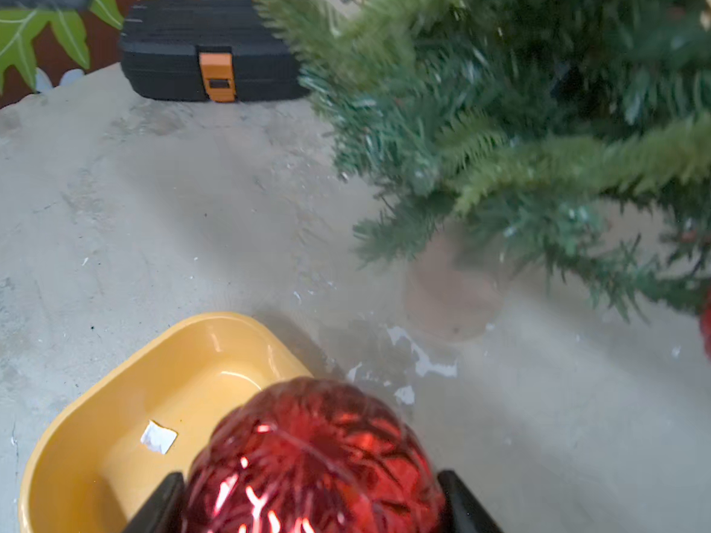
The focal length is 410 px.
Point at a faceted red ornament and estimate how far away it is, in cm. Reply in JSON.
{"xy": [315, 506], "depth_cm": 7.1}
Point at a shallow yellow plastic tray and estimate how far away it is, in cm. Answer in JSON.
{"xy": [202, 368], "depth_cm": 31.2}
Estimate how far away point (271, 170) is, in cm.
45.4
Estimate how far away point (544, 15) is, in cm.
17.3
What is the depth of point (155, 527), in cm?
7.3
